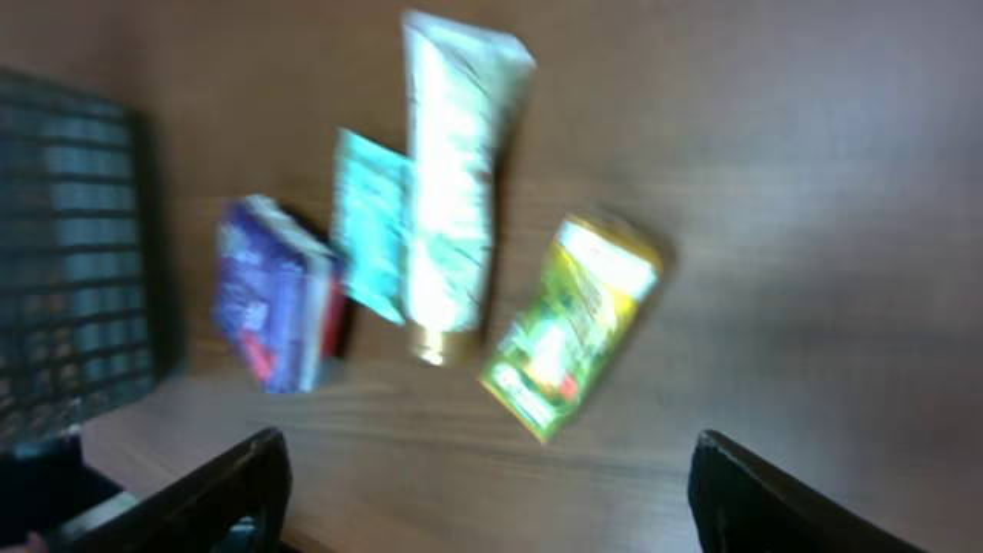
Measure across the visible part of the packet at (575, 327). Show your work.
Actual size: about 5.6 cm
Opposite edges: (533, 301), (613, 351)
Size in the image = sqrt((613 - 533)^2 + (351 - 301)^2) = 94 px
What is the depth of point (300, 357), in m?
0.397
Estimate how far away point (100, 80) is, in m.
0.659
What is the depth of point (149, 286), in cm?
57.9
